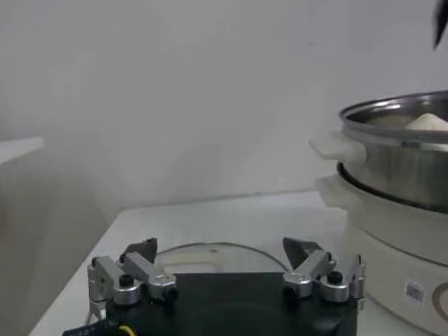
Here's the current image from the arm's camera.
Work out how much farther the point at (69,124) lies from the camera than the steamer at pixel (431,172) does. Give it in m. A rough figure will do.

about 0.42 meters

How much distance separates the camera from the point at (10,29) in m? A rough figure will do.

about 0.65 meters

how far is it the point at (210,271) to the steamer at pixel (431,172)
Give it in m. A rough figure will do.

about 0.32 meters

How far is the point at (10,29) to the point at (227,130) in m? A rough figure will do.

about 0.52 meters

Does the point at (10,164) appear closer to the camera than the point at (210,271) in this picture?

no

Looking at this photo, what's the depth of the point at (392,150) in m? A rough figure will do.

about 0.31 meters

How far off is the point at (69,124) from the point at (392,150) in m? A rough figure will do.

about 0.66 meters

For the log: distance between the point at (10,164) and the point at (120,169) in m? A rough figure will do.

about 0.28 meters

